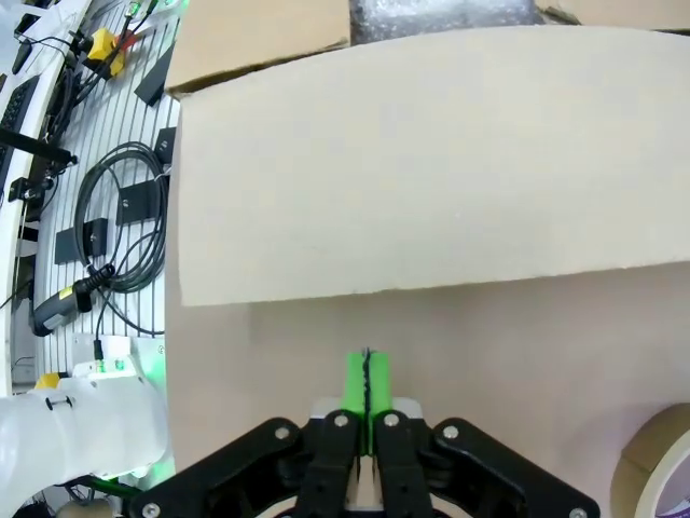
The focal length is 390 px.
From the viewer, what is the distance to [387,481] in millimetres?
78

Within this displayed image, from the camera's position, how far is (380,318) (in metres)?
0.263

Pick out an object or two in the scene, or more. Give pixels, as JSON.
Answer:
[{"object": "tape roll", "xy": [657, 475]}]

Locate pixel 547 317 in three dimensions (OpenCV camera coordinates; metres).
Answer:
(0.135, 0.033, 0.232)

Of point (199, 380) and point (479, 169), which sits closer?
point (479, 169)

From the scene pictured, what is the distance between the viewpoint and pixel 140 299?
1.662 ft

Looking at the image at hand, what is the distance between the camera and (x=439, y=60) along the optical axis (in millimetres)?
167

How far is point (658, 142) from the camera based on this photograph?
0.437 feet

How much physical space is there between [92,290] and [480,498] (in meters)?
0.601

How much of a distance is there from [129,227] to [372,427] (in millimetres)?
549

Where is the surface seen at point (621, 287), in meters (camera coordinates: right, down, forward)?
(0.191, 0.013, 0.218)

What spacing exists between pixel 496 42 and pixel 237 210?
159 millimetres

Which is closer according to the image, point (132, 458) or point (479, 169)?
point (479, 169)

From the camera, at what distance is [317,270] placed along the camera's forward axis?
17.6 centimetres

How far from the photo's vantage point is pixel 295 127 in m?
0.185

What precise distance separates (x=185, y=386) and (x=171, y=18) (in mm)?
670

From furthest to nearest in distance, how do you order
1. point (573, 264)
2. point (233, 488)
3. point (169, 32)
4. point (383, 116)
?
1. point (169, 32)
2. point (383, 116)
3. point (573, 264)
4. point (233, 488)

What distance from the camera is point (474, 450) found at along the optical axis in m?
0.089
